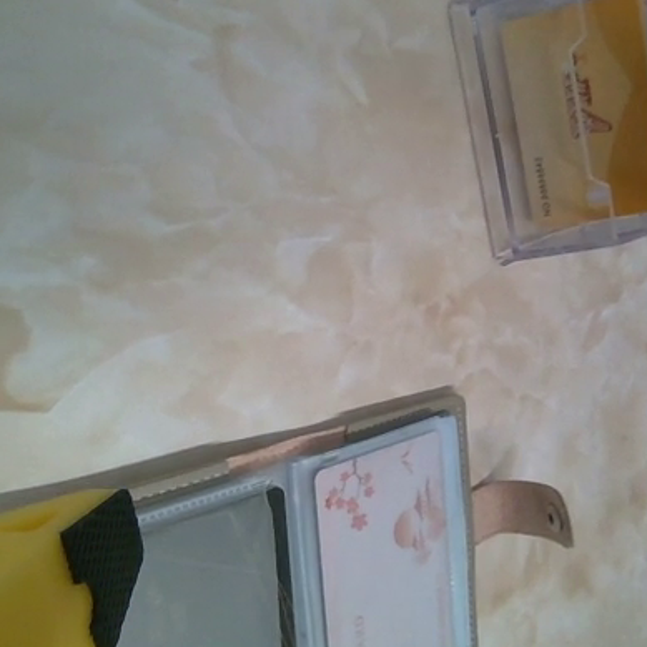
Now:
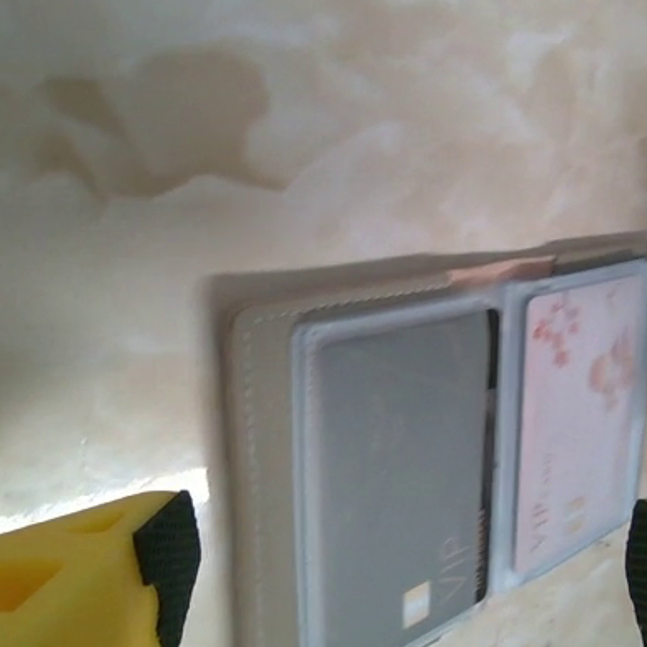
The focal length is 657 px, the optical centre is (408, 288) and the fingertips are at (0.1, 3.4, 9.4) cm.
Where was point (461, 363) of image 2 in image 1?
[246, 543]
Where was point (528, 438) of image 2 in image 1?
[333, 604]
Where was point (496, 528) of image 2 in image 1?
out of view
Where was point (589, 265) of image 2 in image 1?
[380, 430]
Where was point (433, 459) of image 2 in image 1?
[224, 642]
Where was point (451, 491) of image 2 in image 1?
out of view
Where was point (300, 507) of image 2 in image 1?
out of view
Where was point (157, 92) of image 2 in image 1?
out of view
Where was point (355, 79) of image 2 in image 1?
[118, 303]
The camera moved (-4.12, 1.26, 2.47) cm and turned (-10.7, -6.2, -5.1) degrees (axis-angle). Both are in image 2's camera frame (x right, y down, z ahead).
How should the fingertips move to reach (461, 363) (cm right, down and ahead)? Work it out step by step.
Same point in image 1: (246, 543)
Lens distortion: small
Corrected for the turn = (246, 543) rotated by (10.7, 6.2, 5.1) degrees = (311, 395)
Disparity in x = 311 - 461 = -150 px
Pixels from centre = 311 - 408 = -97 px
Depth = (focal length * move right - pixels from centre * move ahead) / disparity = (657 * (-4.12) - (-97) * 2.47) / (-150) = (-2706.84 - (-239.59)) / (-150) = -2467.25 / (-150) = 16.4 cm
Right of the camera = (x - centre x) * depth / focal length = (461 - 408) * 16.4 / 657 = 1.3 cm
Down from the camera = (y - centre y) * depth / focal length = (363 - 288) * 16.4 / 657 = 1.9 cm
From the fingertips = (right, down, depth) - fingertips = (1.3, 1.9, 16.4) - (0.1, 3.4, 9.4) = (1.2, -1.5, 7.0) cm
Would closing now pinch that exact spot? no
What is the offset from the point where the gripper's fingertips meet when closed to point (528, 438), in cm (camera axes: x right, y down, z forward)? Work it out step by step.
Same point in image 1: (333, 604)
Lens distortion: small
Corrected for the turn = (333, 604) rotated by (10.7, 6.2, 5.1) degrees = (387, 458)
Disparity in x = 387 - 528 = -141 px
Pixels from centre = 387 - 408 = -21 px
Depth = (focal length * move right - pixels from centre * move ahead) / disparity = (657 * (-4.12) - (-21) * 2.47) / (-141) = (-2706.84 - (-51.87)) / (-141) = -2654.97 / (-141) = 18.8 cm
Right of the camera = (x - centre x) * depth / focal length = (528 - 408) * 18.8 / 657 = 3.4 cm
Down from the camera = (y - centre y) * depth / focal length = (438 - 288) * 18.8 / 657 = 4.3 cm
From the fingertips = (right, down, depth) - fingertips = (3.4, 4.3, 18.8) - (0.1, 3.4, 9.4) = (3.3, 0.9, 9.4) cm
Would closing now pinch that exact spot? no
